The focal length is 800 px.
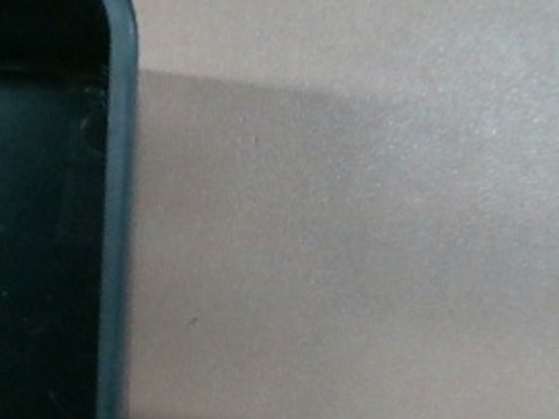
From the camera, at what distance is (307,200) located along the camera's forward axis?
0.216 m

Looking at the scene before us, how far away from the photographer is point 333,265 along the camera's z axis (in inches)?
8.57

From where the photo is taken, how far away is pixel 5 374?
211 mm

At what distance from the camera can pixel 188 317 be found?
21.6 centimetres

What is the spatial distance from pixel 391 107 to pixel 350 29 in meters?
0.022

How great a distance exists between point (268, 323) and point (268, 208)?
0.103ft

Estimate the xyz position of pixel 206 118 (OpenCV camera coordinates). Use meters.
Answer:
(-0.019, -0.024, 0.212)

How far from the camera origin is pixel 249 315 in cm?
21.7

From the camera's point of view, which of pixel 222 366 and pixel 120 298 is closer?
pixel 120 298

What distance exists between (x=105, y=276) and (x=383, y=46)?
0.092 meters

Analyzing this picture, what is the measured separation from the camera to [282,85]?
0.213 meters

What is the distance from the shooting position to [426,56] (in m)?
0.215

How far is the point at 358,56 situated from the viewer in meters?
0.214

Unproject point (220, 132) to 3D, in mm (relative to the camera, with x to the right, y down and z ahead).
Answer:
(-16, -20, 213)

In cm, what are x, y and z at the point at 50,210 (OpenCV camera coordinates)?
(-6.1, 0.0, 20.8)

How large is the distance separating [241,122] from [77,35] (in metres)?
0.048

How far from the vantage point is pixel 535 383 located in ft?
0.736

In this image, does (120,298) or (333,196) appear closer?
(120,298)

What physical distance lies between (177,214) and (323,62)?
0.178ft

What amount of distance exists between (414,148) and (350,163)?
0.017 m

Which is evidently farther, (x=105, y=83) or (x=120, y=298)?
(x=105, y=83)
